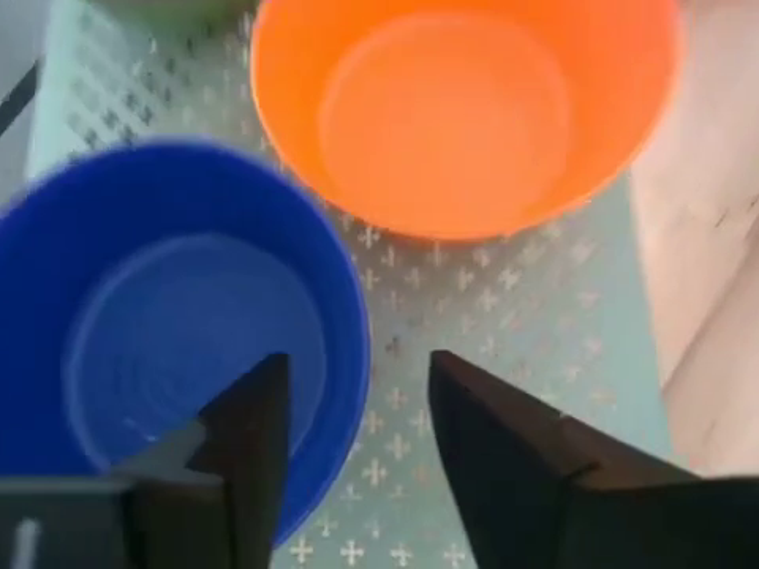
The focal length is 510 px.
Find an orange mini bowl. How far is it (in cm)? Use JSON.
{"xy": [459, 111], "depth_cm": 19.0}
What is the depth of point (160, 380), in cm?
17.5
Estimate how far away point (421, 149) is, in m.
0.190
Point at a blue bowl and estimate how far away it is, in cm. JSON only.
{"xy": [163, 269], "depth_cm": 17.7}
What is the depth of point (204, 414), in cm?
7.7
